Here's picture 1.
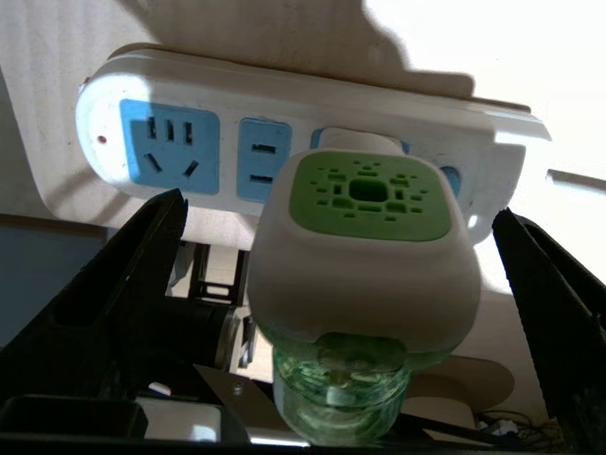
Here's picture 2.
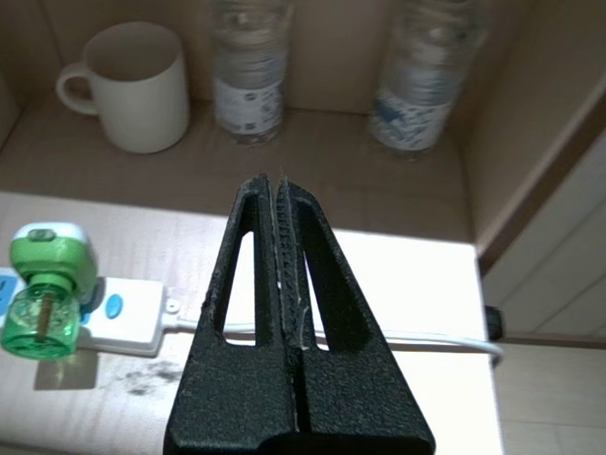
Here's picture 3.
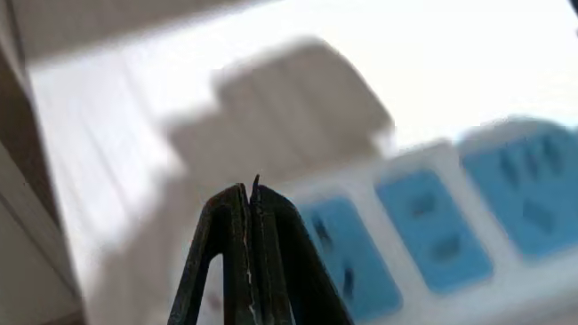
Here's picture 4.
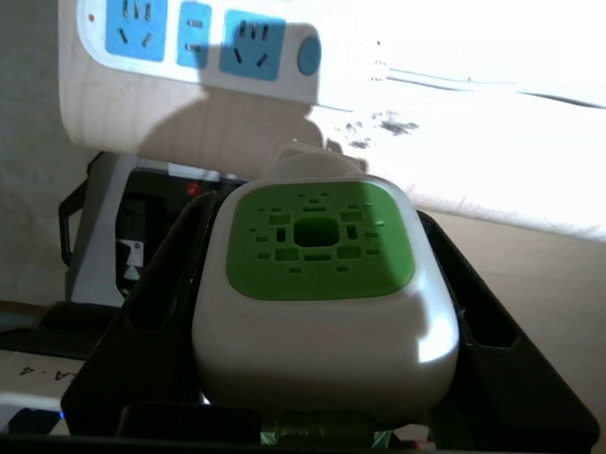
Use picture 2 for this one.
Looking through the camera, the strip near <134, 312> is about 36.2 cm away.
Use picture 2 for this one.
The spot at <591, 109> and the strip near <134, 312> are 32.5 cm apart.
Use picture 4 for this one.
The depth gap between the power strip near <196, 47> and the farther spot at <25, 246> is 100.7 cm.
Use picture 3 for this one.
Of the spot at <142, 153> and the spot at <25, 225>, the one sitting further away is the spot at <25, 225>.
